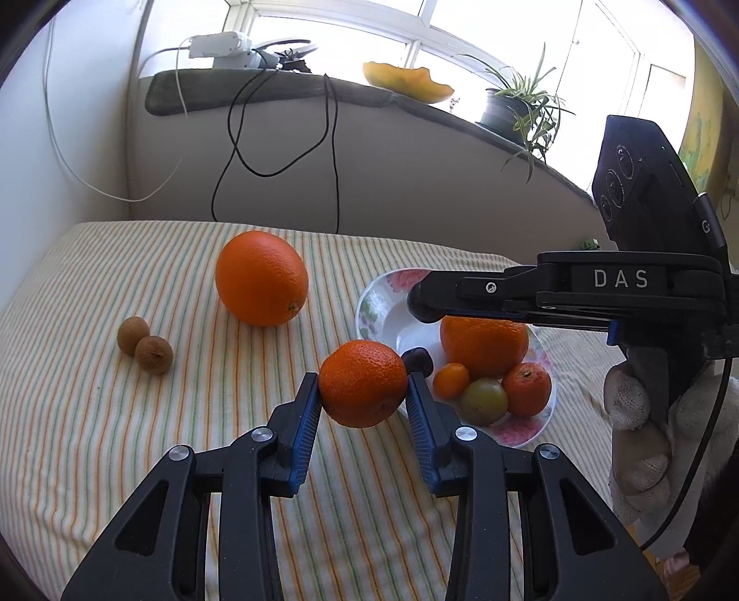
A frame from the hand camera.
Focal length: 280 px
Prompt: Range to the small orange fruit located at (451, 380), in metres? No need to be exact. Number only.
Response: 0.18

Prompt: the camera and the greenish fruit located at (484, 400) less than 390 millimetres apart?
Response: yes

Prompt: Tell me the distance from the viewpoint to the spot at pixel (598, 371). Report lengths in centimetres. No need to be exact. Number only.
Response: 27

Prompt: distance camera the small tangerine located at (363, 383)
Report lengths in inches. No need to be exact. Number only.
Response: 4

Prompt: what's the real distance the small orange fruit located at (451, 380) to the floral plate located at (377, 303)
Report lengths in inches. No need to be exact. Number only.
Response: 3

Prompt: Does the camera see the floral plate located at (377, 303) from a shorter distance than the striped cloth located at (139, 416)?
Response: no

